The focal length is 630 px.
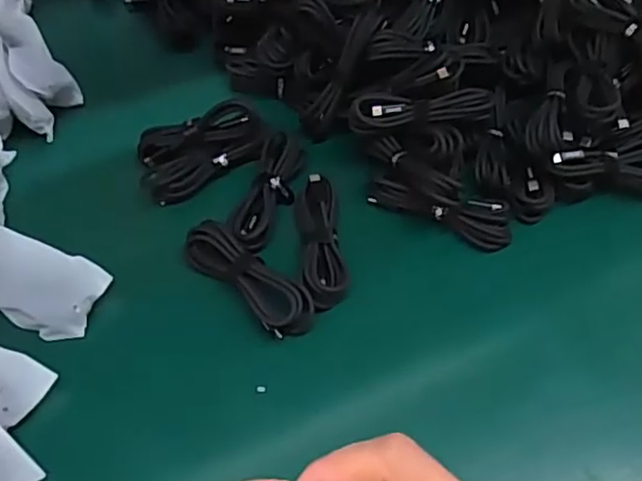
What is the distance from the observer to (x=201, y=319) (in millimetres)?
442

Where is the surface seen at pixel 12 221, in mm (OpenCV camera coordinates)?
(-241, -15, 497)

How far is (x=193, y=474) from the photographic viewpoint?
39.8 cm

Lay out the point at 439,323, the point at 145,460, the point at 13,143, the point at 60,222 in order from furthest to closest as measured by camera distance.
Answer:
the point at 13,143 > the point at 60,222 > the point at 439,323 > the point at 145,460

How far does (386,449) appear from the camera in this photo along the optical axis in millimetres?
226

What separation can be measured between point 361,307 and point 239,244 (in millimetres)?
98

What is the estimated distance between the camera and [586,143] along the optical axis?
1.603ft

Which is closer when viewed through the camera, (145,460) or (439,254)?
(145,460)

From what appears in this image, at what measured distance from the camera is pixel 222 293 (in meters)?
0.449

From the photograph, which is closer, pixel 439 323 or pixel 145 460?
pixel 145 460

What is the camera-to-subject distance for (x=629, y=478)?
37.5cm

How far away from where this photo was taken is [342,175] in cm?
51.5

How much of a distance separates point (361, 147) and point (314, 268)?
0.424 feet

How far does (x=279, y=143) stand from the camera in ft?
1.705

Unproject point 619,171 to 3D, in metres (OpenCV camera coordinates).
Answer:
(0.228, -0.053, 0.485)

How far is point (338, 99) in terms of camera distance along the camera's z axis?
1.711 ft

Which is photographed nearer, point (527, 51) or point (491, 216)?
point (491, 216)

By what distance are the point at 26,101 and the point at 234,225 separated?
0.729 feet

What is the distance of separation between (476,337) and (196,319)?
0.638 ft

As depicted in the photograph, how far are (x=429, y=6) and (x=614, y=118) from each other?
17.4cm

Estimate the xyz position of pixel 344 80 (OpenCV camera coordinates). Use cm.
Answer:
(1.9, -13.2, 52.1)

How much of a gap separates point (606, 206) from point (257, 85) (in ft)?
1.041

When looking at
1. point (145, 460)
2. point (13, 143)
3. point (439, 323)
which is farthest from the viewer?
point (13, 143)
